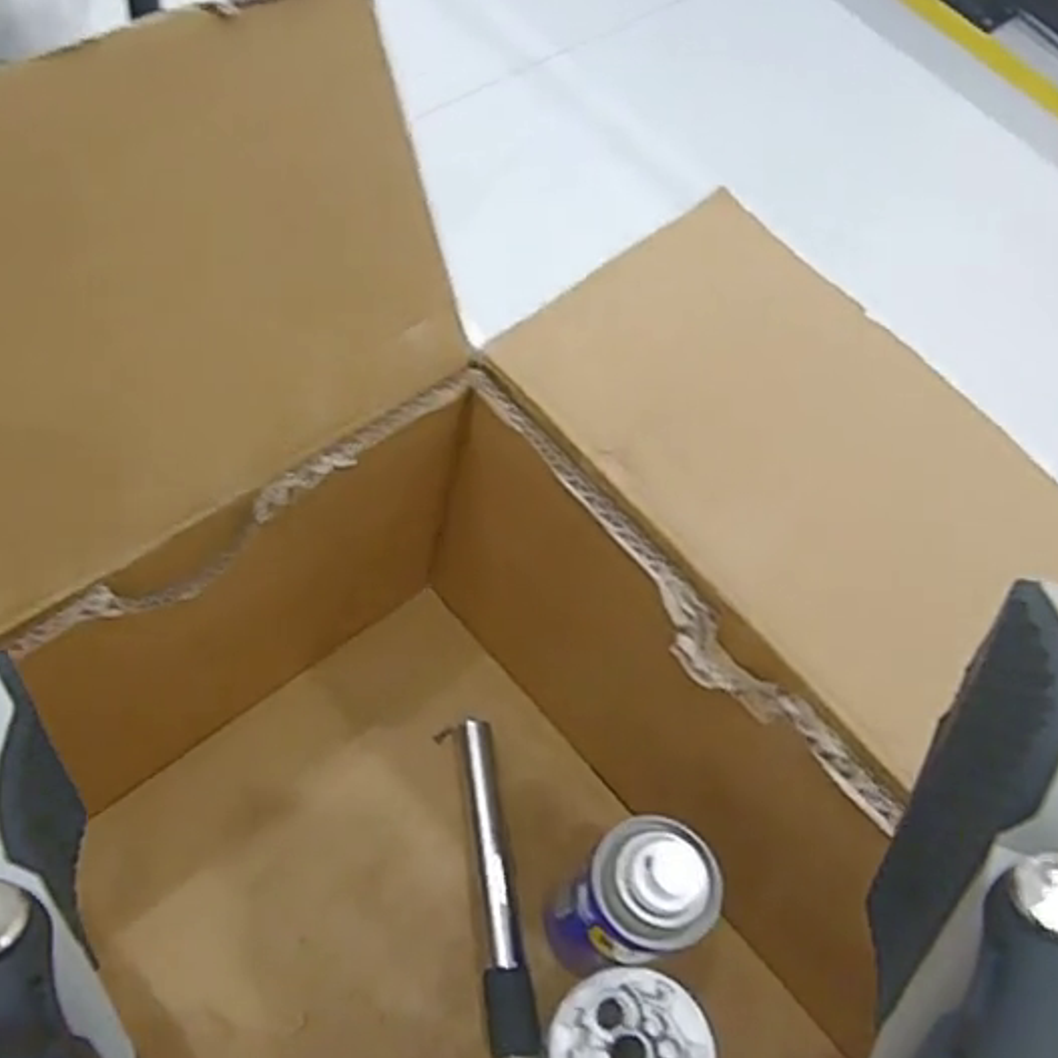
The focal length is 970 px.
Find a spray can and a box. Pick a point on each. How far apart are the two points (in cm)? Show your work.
Spray can: pixel (645, 896), depth ≈ 30.3 cm
Box: pixel (93, 358), depth ≈ 25.1 cm
Difference across the image ≈ 21.7 cm
Depth difference = 30.3 - 25.1 = 5.2 cm
Total distance = √(difference across the image² + depth difference²) = √(21.7² + 5.2²) = 22.3 cm
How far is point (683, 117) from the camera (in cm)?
159.3
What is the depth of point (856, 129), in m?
1.665
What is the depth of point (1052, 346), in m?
1.493
